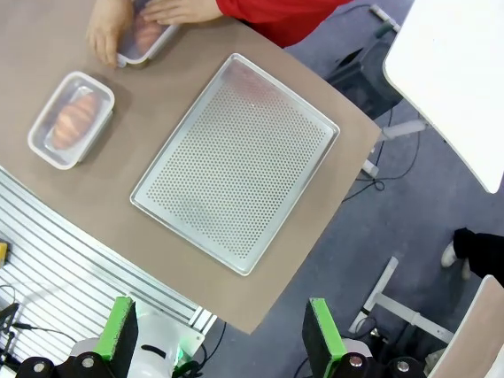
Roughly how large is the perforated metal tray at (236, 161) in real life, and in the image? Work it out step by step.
True size: about 41.0 cm
Edges: (186, 239), (287, 87)
Size in pixels = sqrt((287 - 186)^2 + (239 - 87)^2) = 182 px
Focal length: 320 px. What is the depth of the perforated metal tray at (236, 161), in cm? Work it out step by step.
Depth = focal length * true size / size in pixels = 320 * 41.0 / 182 = 72.1 cm
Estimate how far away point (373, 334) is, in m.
1.69
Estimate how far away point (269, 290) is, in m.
0.71
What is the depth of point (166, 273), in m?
0.69
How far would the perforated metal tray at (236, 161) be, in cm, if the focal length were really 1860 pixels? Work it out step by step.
Depth = focal length * true size / size in pixels = 1860 * 41.0 / 182 = 419.0 cm
